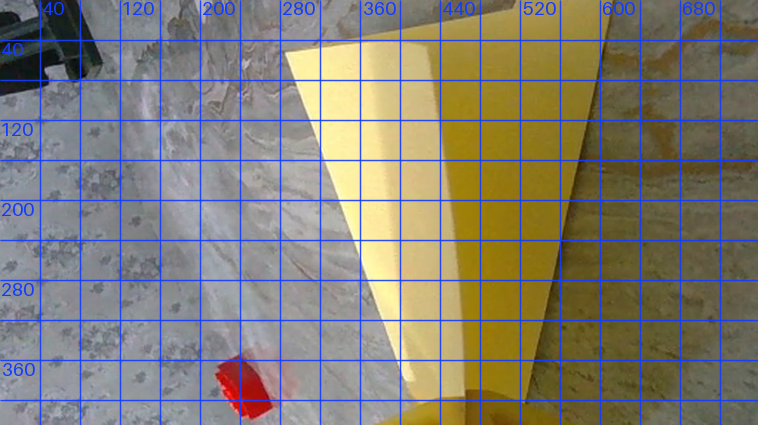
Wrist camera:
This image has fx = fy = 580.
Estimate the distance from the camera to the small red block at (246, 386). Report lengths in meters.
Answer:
0.450 m.
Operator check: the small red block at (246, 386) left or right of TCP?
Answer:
Left.
